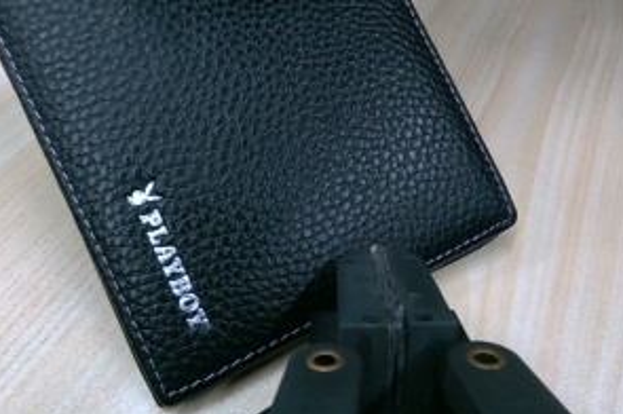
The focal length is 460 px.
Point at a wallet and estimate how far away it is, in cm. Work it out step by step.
Location: (256, 134)
Endpoints: (68, 204), (430, 40)
Size in the image = √((430 - 68)² + (204 - 40)²) = 397 px
Real size ≈ 10.1 cm
Distance from the camera = focal length · real size / size in the image = 460 · 10.1 / 397 = 11.7 cm
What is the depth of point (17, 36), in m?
0.10
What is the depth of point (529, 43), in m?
0.19
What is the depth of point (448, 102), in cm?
12.6
